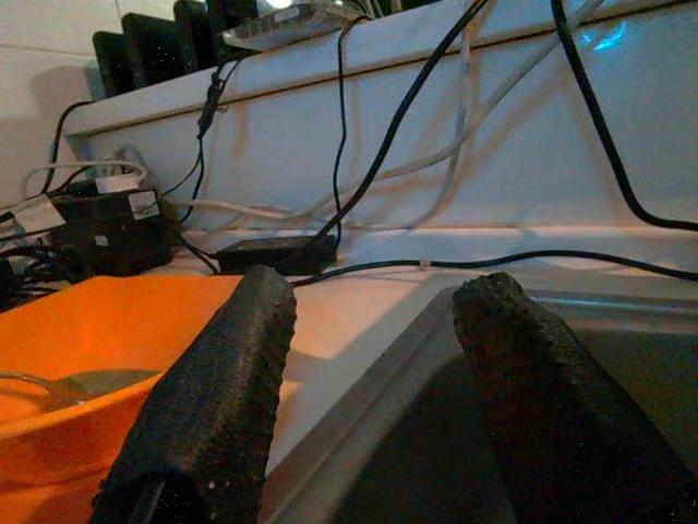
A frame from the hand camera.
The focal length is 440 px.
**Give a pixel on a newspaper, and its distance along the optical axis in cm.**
I can't spot any newspaper.

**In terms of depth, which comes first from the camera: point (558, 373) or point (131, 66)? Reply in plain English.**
That would be point (558, 373).

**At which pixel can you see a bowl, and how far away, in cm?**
(99, 328), 30.7 cm

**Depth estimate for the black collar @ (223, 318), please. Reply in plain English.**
I can't see the black collar here.

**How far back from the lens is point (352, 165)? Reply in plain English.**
46.1 cm, roughly.

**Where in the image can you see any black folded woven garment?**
This photo doesn't show any black folded woven garment.

